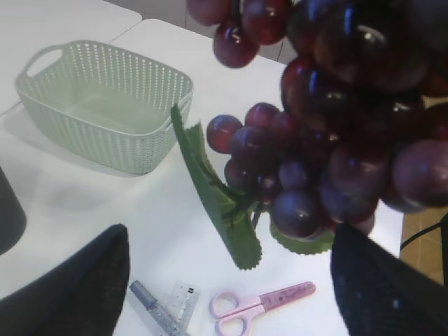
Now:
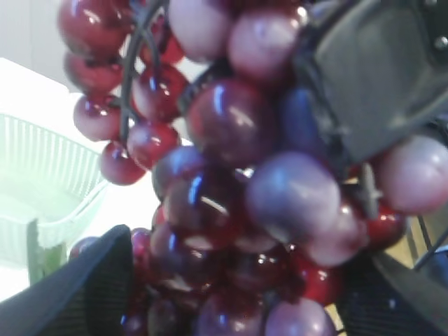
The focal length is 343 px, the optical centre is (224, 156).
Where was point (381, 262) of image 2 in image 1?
on the gripper
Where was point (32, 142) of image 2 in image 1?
[119, 66]
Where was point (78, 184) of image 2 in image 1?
[163, 103]
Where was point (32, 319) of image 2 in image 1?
on the gripper
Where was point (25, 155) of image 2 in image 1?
[114, 79]
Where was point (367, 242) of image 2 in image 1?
on the gripper
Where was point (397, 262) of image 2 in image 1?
on the gripper
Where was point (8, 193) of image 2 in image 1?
[105, 114]
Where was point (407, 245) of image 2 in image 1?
out of view
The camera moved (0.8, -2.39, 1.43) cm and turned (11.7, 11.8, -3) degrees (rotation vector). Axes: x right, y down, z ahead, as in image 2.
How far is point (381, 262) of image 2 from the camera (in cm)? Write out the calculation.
Match in image 1: it moves with the camera, so can't triangulate
Depth by eye ≈ 9.0 cm
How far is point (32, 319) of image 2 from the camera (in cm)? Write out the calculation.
Match in image 1: it moves with the camera, so can't triangulate
Depth by eye ≈ 6.6 cm
